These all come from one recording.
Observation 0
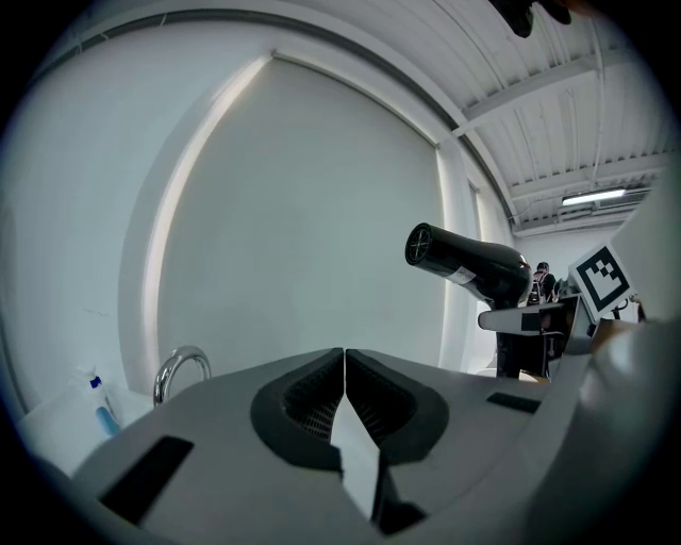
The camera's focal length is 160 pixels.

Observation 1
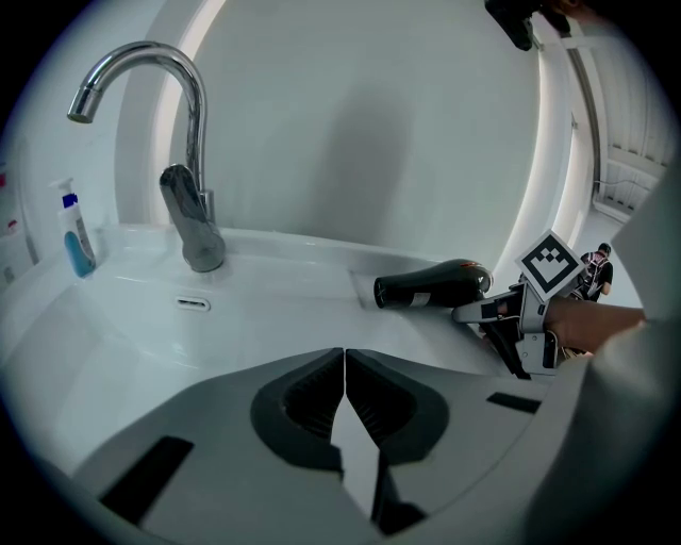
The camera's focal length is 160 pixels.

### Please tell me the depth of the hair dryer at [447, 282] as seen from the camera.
Approximately 8.3 in.

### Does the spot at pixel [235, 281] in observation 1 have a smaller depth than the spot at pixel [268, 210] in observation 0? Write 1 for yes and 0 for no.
1

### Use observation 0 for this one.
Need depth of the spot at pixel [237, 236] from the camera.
Approximately 17.5 in.

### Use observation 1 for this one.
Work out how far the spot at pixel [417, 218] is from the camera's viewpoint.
Approximately 18.3 in.

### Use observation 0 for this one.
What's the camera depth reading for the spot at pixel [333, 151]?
Approximately 24.7 in.

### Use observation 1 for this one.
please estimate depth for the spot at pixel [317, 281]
Approximately 9.8 in.

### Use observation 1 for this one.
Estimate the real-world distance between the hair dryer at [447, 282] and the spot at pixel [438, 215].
Approximately 14.8 in.

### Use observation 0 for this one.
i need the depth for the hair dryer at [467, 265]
Approximately 5.3 in.

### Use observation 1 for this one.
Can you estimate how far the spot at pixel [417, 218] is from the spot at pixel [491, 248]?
Approximately 21.7 in.

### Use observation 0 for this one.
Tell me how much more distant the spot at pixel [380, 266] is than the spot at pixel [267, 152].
Approximately 8.8 in.

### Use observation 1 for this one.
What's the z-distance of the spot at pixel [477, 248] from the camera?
Approximately 23.9 in.

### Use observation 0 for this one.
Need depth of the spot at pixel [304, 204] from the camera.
Approximately 21.9 in.

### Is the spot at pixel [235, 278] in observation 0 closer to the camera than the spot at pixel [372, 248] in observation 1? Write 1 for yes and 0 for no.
0

